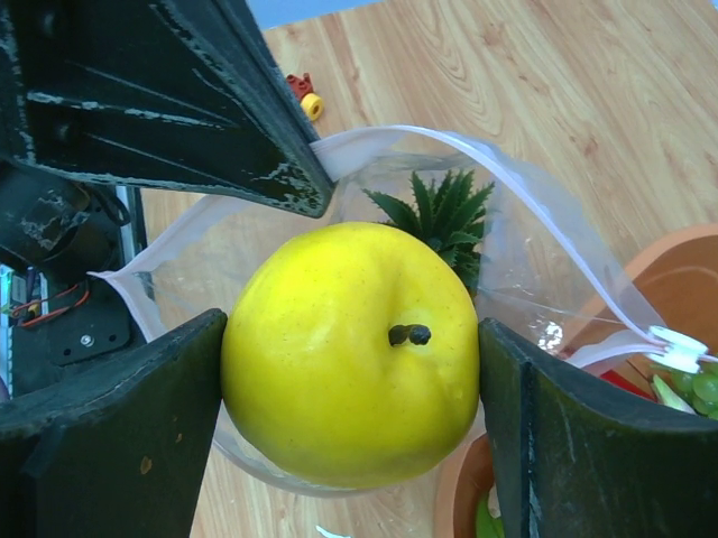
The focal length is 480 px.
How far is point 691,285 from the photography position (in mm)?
312

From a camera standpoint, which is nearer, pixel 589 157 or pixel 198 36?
pixel 198 36

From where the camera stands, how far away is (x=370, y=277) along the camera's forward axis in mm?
123

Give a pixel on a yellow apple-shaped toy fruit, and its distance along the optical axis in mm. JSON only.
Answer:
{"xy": [349, 349], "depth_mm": 113}

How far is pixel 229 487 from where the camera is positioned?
384 millimetres

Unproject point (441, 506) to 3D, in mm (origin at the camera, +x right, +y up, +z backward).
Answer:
(38, -110, -221)

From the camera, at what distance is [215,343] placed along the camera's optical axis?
0.137 m

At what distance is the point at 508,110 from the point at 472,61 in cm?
8.2

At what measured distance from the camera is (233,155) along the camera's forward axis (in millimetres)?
135

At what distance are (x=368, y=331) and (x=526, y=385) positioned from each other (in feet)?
0.126

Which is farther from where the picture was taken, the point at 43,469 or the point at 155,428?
the point at 155,428

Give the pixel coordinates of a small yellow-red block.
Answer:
(305, 94)

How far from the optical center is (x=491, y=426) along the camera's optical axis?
12.7 cm

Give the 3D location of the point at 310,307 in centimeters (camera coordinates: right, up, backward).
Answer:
(-1.2, -0.9, -11.8)

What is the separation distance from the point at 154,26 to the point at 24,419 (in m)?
0.085

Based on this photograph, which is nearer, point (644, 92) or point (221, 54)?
point (221, 54)

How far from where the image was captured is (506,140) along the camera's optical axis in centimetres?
50.4

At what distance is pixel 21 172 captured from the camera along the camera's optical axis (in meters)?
0.345

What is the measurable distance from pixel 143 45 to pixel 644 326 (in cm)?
15.3
